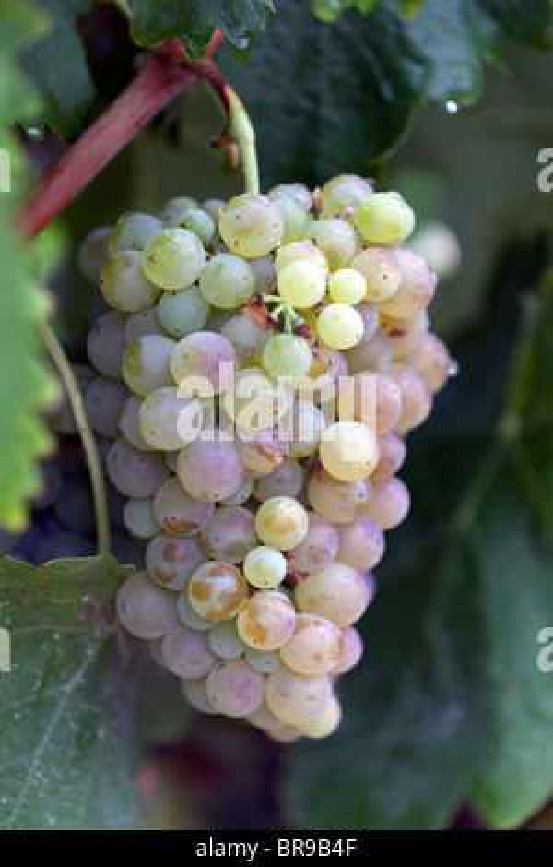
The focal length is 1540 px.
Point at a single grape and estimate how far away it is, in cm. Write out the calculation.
Position in the image: (251, 225)
Opposite edges: (229, 200), (273, 248)
Size in the image = sqrt((273 - 229)^2 + (248 - 200)^2) = 65 px
Actual size ≈ 1.6 cm
Distance = focal length * actual size / size in the image = 1540 * 1.6 / 65 = 37.9 cm
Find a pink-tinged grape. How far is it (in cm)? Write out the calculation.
Position in the image: (334, 594)
Opposite edges: (295, 591), (369, 596)
Size in the image = sqrt((369 - 295)^2 + (596 - 591)^2) = 74 px
Actual size ≈ 1.9 cm
Distance = focal length * actual size / size in the image = 1540 * 1.9 / 74 = 39.5 cm
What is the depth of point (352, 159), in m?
0.46
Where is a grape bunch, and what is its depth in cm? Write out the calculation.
Position in the image: (262, 428)
Opposite edges: (251, 722), (279, 185)
Size in the image = sqrt((279 - 251)^2 + (722 - 185)^2) = 538 px
Actual size ≈ 13.7 cm
Distance = focal length * actual size / size in the image = 1540 * 13.7 / 538 = 39.2 cm
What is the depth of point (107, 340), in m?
0.40
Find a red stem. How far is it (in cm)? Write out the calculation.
Position in the image: (113, 131)
Opposite edges: (19, 227), (216, 32)
Size in the image = sqrt((216 - 19)^2 + (227 - 32)^2) = 277 px
Actual size ≈ 7.3 cm
Distance = focal length * actual size / size in the image = 1540 * 7.3 / 277 = 40.6 cm
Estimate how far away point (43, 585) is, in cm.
40.8
